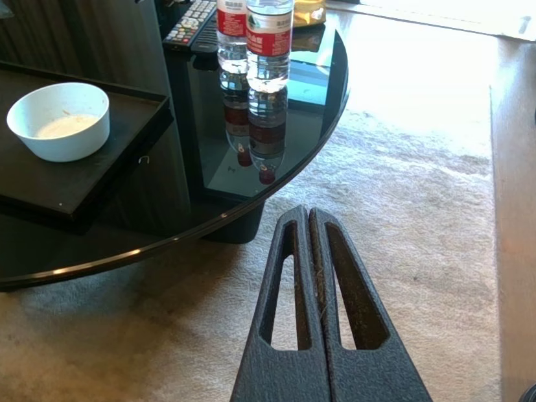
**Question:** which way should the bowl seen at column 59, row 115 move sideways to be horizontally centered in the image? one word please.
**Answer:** right

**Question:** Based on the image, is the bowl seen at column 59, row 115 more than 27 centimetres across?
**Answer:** no

